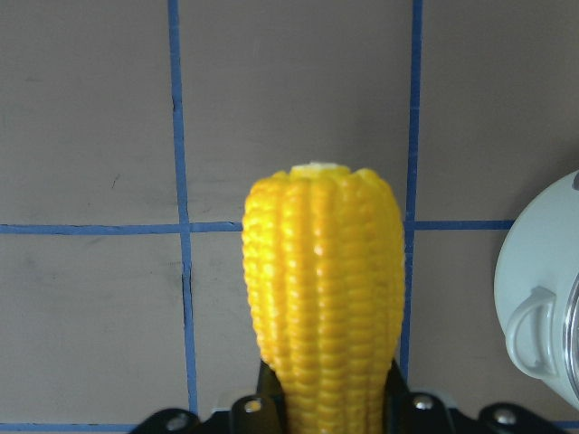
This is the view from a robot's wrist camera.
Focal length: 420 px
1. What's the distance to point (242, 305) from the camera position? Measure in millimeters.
Roughly 459 mm.
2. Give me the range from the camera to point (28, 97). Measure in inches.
Depth: 16.7 in.
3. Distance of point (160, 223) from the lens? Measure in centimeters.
It's about 44.4 cm away.
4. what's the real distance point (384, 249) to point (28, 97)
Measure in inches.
About 17.4 in, straight-line.
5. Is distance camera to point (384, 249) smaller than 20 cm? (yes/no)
Yes.
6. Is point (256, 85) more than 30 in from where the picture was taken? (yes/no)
No.
